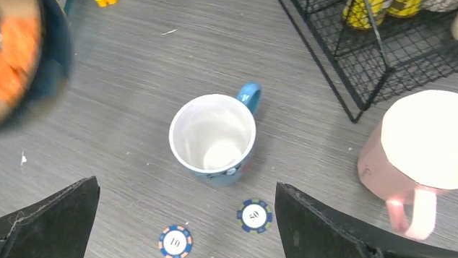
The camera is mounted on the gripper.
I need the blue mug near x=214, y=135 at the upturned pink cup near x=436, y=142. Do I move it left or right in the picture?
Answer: right
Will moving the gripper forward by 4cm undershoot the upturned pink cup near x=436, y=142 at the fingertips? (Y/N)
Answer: Y
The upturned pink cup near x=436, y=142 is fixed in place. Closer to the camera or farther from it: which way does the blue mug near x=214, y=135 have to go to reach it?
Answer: closer
